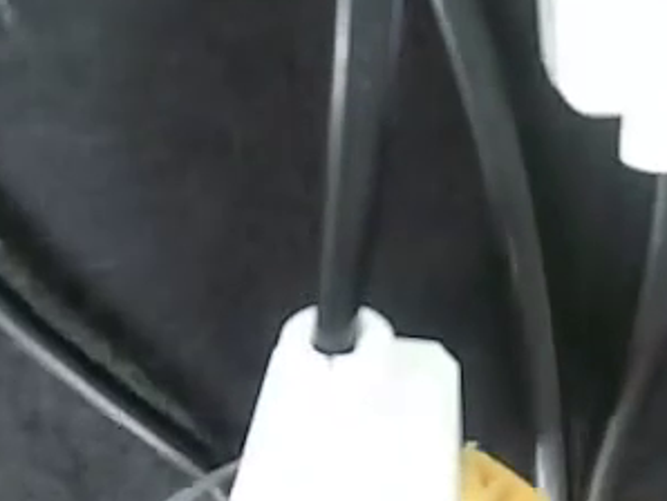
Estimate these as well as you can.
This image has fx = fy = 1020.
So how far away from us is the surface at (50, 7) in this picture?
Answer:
Roughly 11.5 cm
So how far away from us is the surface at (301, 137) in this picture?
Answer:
Roughly 11.8 cm
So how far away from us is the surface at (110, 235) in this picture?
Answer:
Roughly 12.3 cm
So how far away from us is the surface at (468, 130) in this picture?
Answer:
Roughly 11.8 cm
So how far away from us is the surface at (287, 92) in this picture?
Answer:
Roughly 11.7 cm
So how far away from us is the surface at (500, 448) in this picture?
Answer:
Roughly 13.0 cm
